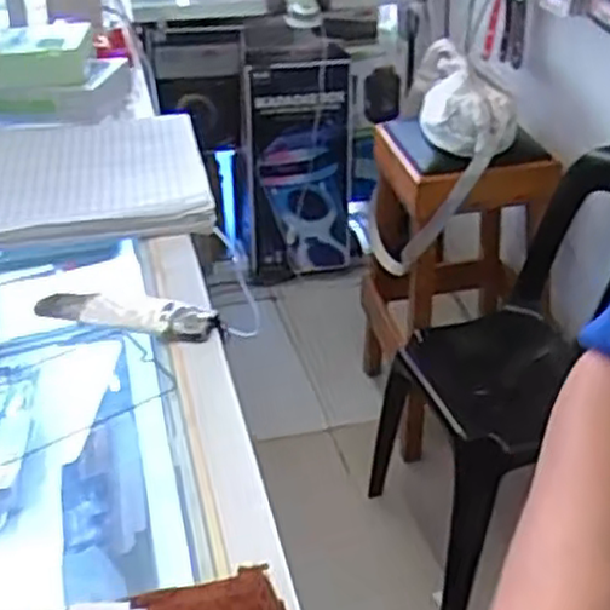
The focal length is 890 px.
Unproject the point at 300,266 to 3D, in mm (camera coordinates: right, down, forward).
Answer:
(-13, -123, 2833)

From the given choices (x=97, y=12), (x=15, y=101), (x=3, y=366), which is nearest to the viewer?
(x=15, y=101)

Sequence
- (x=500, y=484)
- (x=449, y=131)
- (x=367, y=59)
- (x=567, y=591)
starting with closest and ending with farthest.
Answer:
1. (x=567, y=591)
2. (x=500, y=484)
3. (x=449, y=131)
4. (x=367, y=59)

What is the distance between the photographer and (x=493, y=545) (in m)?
1.55

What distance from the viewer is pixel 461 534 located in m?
1.54

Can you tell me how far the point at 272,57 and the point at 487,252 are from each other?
0.88 metres

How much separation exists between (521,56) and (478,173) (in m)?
0.48

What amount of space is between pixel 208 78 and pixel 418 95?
0.83m

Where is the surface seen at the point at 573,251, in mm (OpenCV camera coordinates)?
(539, -109, 1796)

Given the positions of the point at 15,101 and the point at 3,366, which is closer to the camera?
the point at 15,101

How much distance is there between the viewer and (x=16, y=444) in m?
0.83

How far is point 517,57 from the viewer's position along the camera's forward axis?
82.15 inches

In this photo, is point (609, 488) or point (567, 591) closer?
point (567, 591)

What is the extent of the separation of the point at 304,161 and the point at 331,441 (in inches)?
36.84

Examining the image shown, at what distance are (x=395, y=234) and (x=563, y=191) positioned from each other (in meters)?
0.49

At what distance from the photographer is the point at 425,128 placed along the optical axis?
5.960 feet

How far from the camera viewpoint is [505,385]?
1.68 m

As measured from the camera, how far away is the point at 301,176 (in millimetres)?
2689

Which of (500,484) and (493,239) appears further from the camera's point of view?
(493,239)

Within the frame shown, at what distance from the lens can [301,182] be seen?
2683 mm

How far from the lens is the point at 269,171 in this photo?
2664 millimetres

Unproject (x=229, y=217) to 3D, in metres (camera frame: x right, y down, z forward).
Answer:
(-0.229, -0.267, 2.701)

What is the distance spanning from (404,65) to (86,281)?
179.0cm
